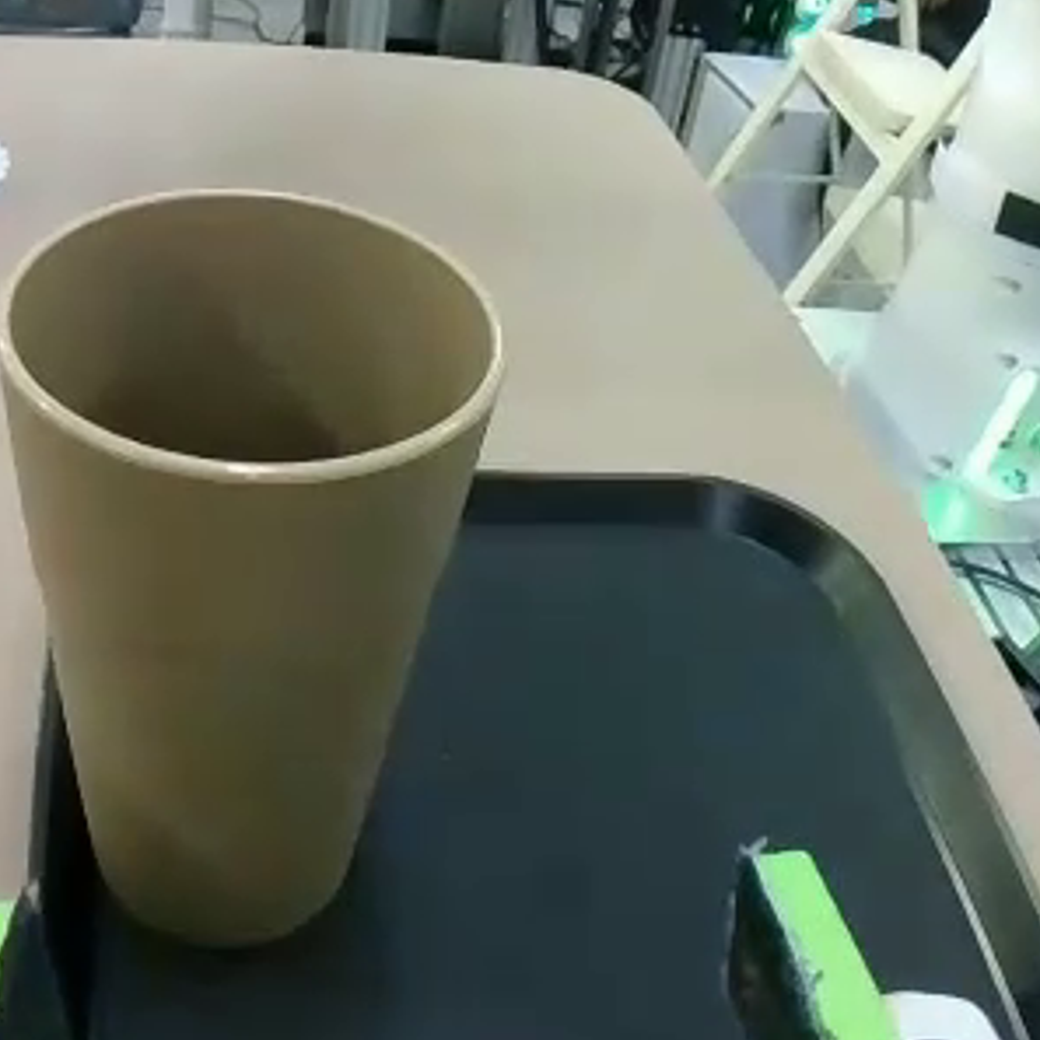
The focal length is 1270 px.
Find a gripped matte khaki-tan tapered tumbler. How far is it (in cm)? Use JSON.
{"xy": [250, 379], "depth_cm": 26.3}
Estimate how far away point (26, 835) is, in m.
0.306
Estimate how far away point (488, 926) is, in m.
0.302
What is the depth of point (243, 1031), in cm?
27.1
